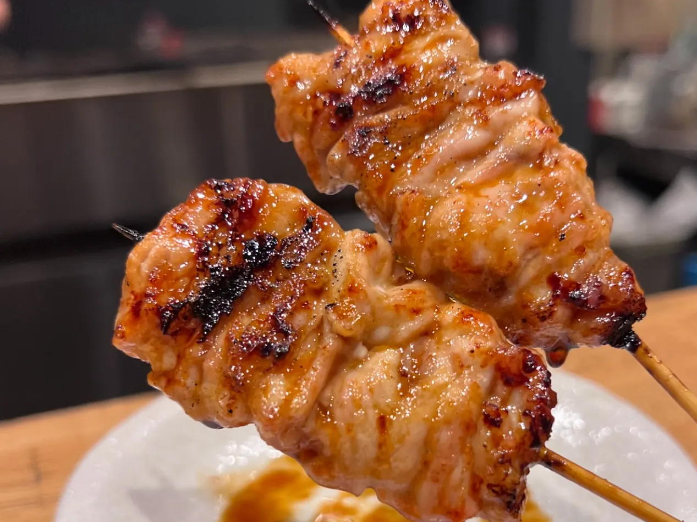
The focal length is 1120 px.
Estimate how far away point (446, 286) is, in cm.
22.9
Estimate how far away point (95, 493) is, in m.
0.258
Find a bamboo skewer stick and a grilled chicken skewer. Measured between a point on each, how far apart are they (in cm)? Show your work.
Bamboo skewer stick: pixel (333, 26), depth ≈ 24.8 cm
Grilled chicken skewer: pixel (335, 353), depth ≈ 21.3 cm
Difference in the image plane ≈ 7.2 cm
Depth difference = 24.8 - 21.3 = 3.5 cm
Distance = sqrt(difference in the image plane^2 + depth difference^2) = sqrt(7.2^2 + 3.5^2) = 8.0 cm
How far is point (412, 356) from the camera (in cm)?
21.6
